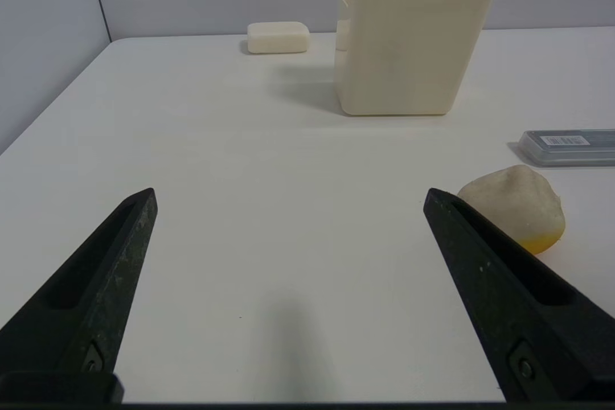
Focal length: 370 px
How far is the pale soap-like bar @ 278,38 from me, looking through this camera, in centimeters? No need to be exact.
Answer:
50
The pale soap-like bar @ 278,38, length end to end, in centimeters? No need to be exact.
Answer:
9
